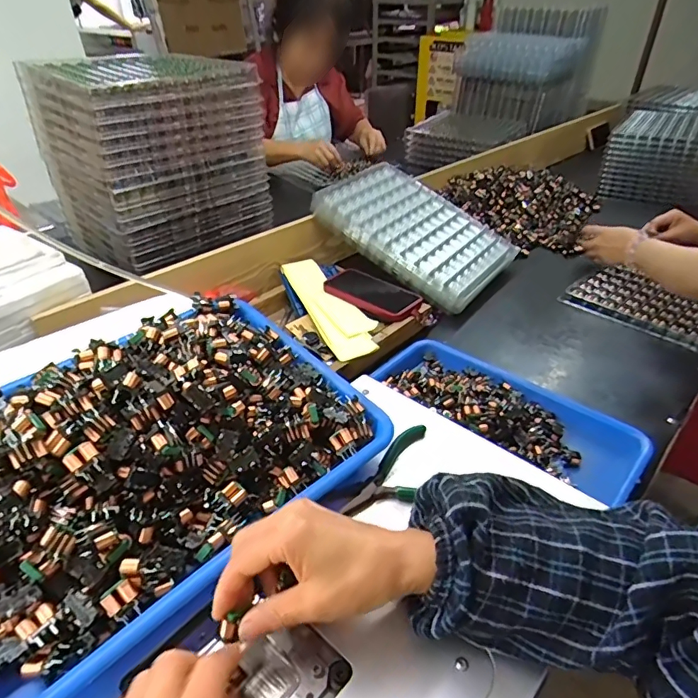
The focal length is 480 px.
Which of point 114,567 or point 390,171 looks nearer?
point 114,567

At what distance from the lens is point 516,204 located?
111.7cm

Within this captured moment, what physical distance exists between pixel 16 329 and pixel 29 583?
47.0 cm

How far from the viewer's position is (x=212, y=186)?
3.013 feet

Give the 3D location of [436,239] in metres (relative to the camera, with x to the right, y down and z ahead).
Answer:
(0.166, -0.207, 0.919)

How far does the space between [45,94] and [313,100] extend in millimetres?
989

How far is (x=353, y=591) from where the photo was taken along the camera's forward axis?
259 millimetres

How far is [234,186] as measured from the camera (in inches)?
37.57

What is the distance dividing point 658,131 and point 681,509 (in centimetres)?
100.9

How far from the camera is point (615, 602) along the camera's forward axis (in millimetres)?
266

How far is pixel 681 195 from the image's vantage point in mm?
1292

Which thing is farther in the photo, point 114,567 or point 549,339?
point 549,339

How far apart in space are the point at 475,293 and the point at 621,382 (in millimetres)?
279

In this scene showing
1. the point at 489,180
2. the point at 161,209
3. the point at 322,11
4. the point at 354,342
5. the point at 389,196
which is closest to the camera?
the point at 354,342

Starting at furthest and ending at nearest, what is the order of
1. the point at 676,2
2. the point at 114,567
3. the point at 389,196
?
1. the point at 676,2
2. the point at 389,196
3. the point at 114,567

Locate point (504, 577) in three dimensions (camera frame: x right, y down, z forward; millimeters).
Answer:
(84, 123, 260)

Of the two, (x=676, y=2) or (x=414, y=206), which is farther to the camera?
(x=676, y=2)

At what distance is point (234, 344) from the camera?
41.3 centimetres

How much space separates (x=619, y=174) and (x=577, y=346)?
30.58 inches

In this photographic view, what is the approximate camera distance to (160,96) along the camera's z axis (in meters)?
0.793

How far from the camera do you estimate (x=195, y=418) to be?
1.154 feet

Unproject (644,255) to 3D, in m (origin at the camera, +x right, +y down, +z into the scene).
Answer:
(0.524, -0.166, 0.861)

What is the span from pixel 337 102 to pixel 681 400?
1.467 m
